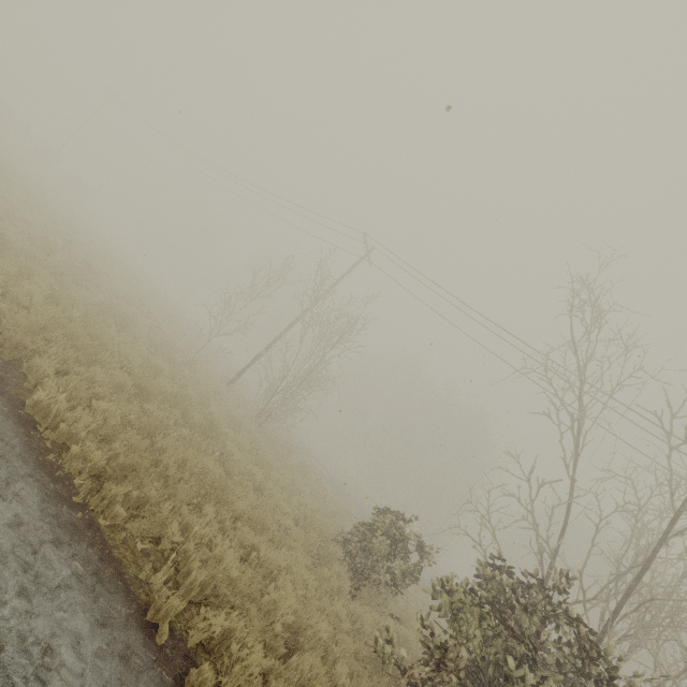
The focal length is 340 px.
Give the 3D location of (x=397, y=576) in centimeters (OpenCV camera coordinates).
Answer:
(156, 672, 989)

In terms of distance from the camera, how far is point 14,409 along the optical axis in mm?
4773

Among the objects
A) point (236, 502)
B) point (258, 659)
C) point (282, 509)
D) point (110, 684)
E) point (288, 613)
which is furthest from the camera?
point (282, 509)

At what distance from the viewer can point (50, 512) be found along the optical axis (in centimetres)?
395

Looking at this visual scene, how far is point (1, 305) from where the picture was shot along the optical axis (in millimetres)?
6219

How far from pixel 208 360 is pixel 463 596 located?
754 inches

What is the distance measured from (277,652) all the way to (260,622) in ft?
1.61

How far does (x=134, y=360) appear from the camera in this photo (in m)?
9.11

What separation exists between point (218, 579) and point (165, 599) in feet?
2.06

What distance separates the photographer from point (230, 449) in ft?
31.0

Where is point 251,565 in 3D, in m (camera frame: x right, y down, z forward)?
(-1.64, 3.96, 6.14)

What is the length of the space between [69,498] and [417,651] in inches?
349

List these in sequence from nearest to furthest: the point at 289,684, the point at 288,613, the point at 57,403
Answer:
the point at 289,684 → the point at 57,403 → the point at 288,613

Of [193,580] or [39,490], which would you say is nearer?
[39,490]

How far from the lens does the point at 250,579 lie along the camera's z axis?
5.44m

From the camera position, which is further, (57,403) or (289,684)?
(57,403)

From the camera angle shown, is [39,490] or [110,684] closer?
[110,684]

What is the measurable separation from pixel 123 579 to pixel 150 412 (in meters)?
4.21

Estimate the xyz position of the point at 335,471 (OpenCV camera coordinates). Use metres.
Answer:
(-0.73, 11.69, 31.31)
